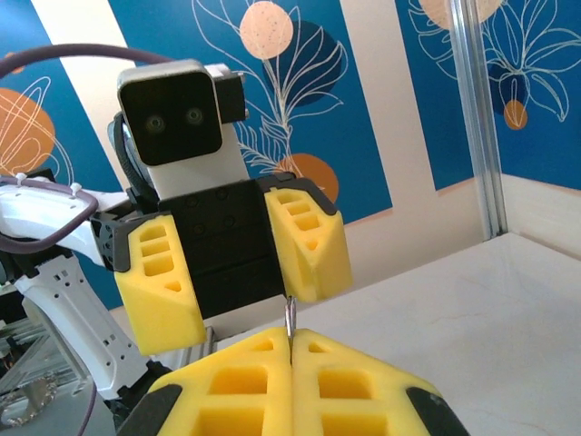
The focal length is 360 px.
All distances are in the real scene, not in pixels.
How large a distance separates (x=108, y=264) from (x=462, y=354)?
50.4 cm

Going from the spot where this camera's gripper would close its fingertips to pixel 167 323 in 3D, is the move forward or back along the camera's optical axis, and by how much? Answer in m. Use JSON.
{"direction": "forward", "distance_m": 0.022}

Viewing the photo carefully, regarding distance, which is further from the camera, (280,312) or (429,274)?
(280,312)

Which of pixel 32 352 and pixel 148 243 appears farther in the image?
pixel 32 352

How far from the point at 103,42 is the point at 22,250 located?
45.2cm

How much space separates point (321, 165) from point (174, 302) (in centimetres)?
68.1

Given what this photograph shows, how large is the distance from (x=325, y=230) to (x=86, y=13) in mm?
727

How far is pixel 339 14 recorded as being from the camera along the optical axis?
695 mm

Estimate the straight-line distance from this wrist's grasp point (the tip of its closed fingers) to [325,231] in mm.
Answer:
58

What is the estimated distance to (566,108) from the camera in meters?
0.585

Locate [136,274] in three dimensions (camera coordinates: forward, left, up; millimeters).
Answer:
(125, 53, -20)

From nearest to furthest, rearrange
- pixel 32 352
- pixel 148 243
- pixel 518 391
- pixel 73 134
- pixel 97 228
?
pixel 148 243, pixel 97 228, pixel 518 391, pixel 73 134, pixel 32 352

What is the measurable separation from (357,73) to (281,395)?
758mm

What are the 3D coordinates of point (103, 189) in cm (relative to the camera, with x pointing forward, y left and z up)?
(72.1, 37.7, 5.8)

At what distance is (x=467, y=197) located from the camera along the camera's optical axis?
2.765 ft

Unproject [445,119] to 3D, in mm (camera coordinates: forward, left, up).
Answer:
(782, -345, 217)

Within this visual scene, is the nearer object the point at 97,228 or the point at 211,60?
the point at 97,228

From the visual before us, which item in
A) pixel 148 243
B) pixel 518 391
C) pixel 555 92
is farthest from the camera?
pixel 555 92

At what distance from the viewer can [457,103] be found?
77.6cm

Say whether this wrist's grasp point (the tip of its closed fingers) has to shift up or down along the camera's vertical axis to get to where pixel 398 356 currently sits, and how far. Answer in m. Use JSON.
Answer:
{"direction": "down", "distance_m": 0.189}

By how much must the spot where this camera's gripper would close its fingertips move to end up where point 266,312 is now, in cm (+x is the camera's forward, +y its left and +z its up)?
(74.8, 5.4, -19.0)

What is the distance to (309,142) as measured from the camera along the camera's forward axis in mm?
753

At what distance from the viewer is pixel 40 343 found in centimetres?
104.8

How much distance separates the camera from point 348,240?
0.828 meters

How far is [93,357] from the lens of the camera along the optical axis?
0.444 m

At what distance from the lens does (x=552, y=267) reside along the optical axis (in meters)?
0.649

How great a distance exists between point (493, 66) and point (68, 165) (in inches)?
34.29
